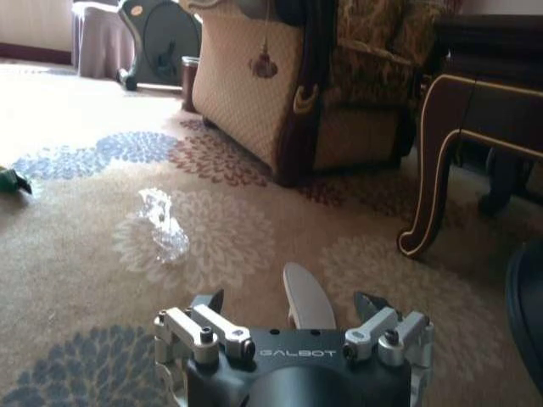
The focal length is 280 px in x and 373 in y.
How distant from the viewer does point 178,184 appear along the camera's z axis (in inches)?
38.99

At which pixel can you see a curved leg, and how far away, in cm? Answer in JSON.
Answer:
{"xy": [433, 170], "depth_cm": 77.1}

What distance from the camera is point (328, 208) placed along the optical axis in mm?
1039

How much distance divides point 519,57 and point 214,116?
1.197m

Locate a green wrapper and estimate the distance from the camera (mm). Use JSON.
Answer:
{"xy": [10, 179], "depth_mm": 738}

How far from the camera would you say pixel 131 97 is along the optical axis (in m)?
1.889

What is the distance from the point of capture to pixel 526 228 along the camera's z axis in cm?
117.3

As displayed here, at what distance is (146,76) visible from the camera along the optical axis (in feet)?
7.292

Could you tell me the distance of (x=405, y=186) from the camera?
137.4 centimetres

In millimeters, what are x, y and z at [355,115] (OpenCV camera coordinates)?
(361, -306, 1229)

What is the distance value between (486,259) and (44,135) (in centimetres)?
171.8

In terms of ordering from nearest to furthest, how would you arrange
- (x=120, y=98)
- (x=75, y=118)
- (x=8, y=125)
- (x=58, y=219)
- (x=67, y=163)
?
(x=58, y=219) < (x=67, y=163) < (x=8, y=125) < (x=75, y=118) < (x=120, y=98)

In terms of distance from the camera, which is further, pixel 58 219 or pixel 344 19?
pixel 344 19

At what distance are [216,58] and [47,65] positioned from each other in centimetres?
185.4

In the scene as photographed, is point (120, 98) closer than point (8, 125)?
No

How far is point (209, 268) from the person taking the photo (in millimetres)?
665

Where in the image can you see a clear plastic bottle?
(163, 225)

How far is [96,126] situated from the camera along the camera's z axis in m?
1.313

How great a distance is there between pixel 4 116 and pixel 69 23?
168.1 cm

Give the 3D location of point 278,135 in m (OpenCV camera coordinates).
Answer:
(0.013, -0.205, 1.047)
